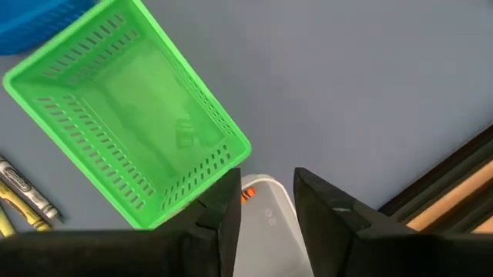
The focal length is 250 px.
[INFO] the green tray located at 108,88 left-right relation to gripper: Left
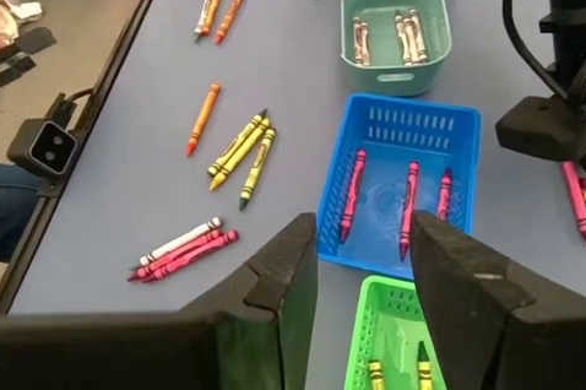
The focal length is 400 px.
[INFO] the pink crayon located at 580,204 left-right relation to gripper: Right
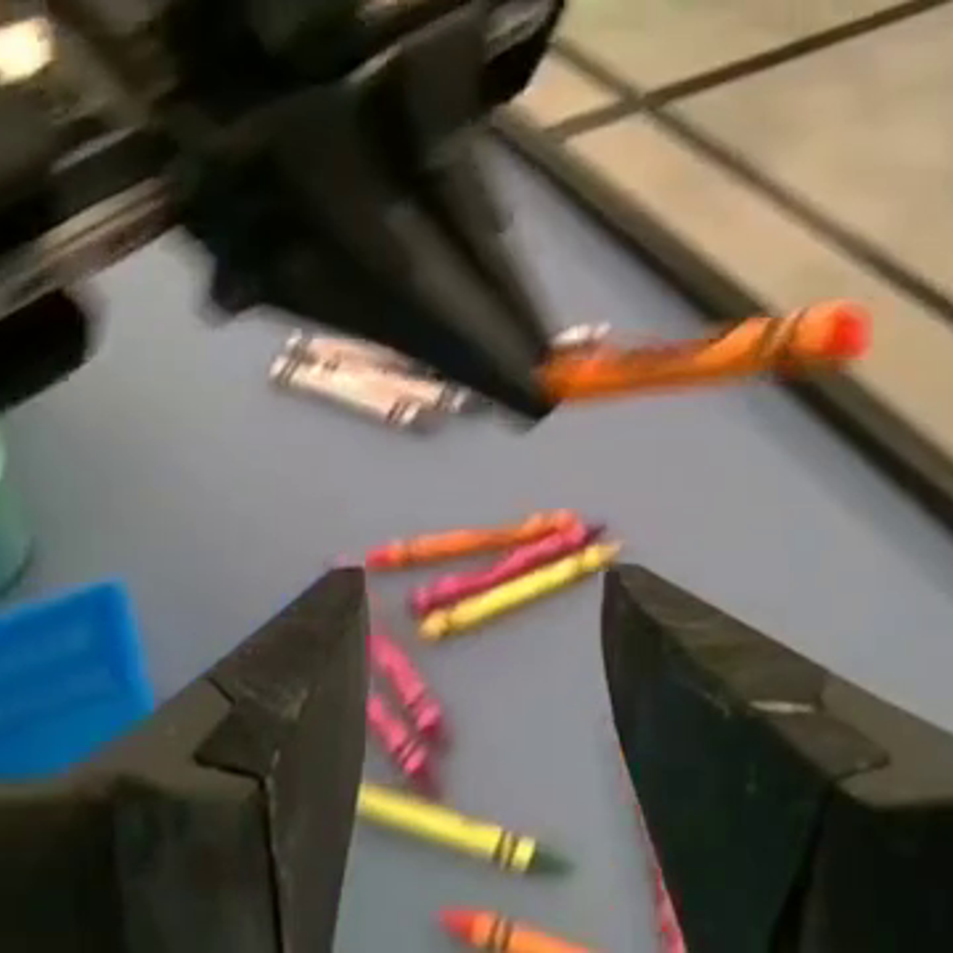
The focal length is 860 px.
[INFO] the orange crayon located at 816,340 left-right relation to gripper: Right
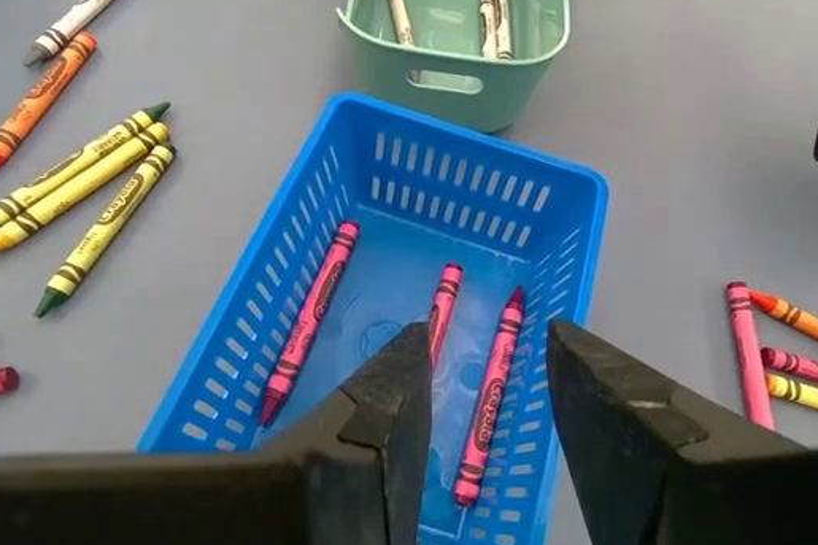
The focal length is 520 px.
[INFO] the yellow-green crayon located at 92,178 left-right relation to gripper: Left
